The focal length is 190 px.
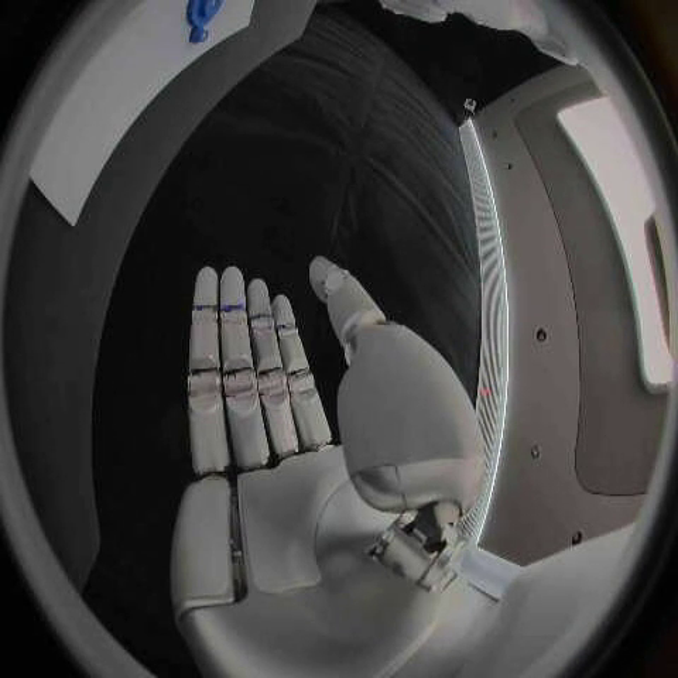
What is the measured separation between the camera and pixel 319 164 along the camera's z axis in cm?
66.0

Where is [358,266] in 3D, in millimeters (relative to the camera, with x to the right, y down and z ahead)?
(91, -215, 692)

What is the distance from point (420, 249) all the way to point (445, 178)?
0.82 m

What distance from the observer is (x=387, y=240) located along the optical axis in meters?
0.77

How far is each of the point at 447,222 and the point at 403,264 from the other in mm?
597

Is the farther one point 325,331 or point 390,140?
point 390,140

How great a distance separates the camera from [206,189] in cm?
44.8

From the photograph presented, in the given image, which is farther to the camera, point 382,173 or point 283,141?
point 382,173

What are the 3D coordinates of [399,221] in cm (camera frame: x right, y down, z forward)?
(31.4, -45.1, 82.2)

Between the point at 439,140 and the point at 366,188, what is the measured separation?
4.467 feet

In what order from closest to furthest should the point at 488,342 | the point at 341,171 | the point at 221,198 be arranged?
the point at 221,198 → the point at 341,171 → the point at 488,342

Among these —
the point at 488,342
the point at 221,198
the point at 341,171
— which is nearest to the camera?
the point at 221,198

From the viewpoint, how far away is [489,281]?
110.8cm

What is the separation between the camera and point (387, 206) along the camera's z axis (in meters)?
0.80

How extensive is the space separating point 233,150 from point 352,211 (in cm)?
49.9

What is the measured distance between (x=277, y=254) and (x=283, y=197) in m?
0.19

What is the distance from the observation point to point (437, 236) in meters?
0.95

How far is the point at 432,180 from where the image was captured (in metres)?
1.04

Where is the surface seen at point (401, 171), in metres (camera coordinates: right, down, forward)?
(0.389, -0.762, 0.892)

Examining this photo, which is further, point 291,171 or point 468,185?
point 468,185

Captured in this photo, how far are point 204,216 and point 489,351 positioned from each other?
1.55m

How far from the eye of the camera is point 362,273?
696 mm

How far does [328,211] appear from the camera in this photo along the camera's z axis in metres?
0.66
